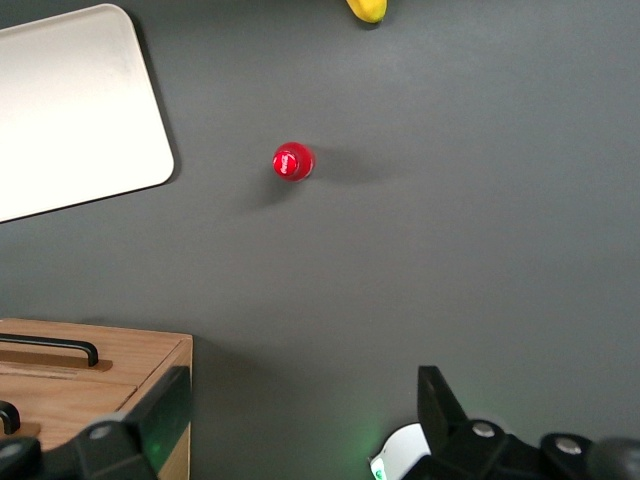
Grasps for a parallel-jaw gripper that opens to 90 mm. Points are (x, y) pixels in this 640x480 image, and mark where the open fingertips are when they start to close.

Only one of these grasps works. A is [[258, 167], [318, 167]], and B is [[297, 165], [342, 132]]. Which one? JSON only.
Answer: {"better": "A", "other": "finger_hits_object"}

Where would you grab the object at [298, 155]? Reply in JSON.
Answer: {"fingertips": [[267, 165], [309, 163]]}

